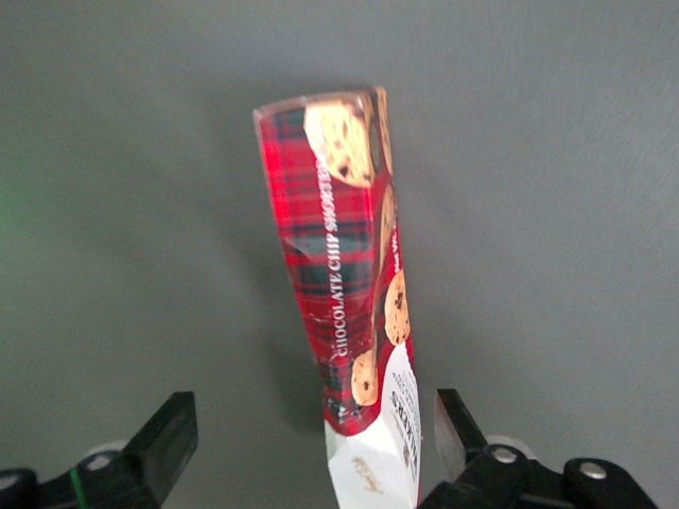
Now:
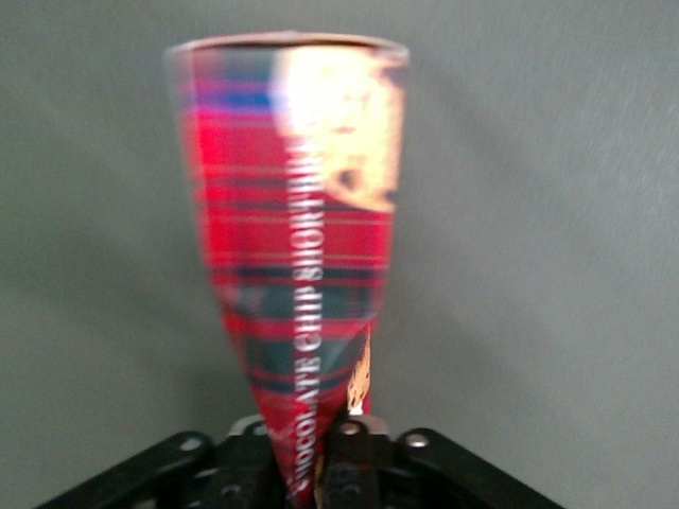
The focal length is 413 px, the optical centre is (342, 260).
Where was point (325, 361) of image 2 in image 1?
[344, 276]
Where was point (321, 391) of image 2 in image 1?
[344, 294]
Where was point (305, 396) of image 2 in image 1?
[335, 295]
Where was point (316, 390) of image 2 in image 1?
[341, 292]
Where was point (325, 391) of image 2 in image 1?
[346, 294]
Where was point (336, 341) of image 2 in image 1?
[349, 265]
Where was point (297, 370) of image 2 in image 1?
[330, 280]
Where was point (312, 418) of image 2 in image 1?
[342, 309]
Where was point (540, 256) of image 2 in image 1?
[501, 226]
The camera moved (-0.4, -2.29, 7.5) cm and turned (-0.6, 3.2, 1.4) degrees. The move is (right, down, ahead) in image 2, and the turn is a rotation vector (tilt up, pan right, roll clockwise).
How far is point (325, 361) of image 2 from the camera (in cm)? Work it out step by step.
In image 1: (344, 276)
Lens distortion: small
Corrected for the turn = (344, 276) rotated by (0.6, -3.2, -1.4) degrees = (321, 272)
Disparity in y = 272 - 361 = -89 px
Pixels from centre = 272 - 260 = 12 px
Depth = (focal length * move down - pixels from centre * move ahead) / disparity = (413 * (-2.29) - 12 * 7.5) / (-89) = (-945.77 - 90) / (-89) = -1035.77 / (-89) = 11.6 cm
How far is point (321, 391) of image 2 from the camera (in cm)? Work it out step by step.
In image 1: (344, 294)
Lens distortion: small
Corrected for the turn = (344, 294) rotated by (0.6, -3.2, -1.4) degrees = (322, 290)
Disparity in y = 290 - 391 = -101 px
Pixels from centre = 290 - 260 = 30 px
Depth = (focal length * move down - pixels from centre * move ahead) / disparity = (413 * (-2.29) - 30 * 7.5) / (-101) = (-945.77 - 225) / (-101) = -1170.77 / (-101) = 11.6 cm
